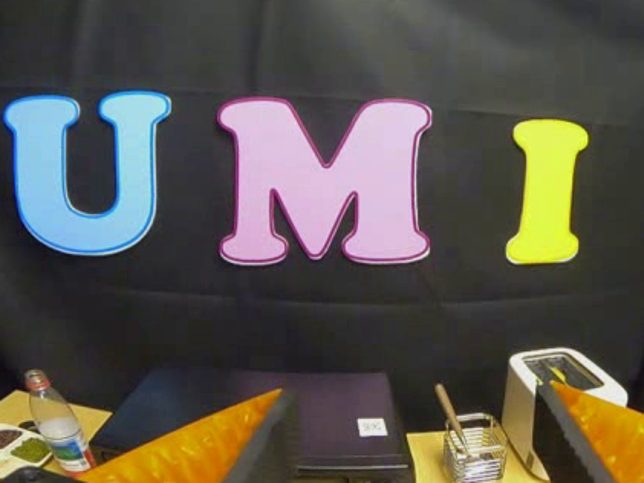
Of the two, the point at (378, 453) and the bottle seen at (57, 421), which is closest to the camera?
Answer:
the point at (378, 453)
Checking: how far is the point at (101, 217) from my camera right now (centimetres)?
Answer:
78.9 cm
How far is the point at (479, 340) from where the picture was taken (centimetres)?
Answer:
86.5 cm
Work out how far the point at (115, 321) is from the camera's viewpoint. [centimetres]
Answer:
82.7 cm
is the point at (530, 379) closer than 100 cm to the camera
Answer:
yes
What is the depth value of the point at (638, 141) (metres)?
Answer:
0.813 m
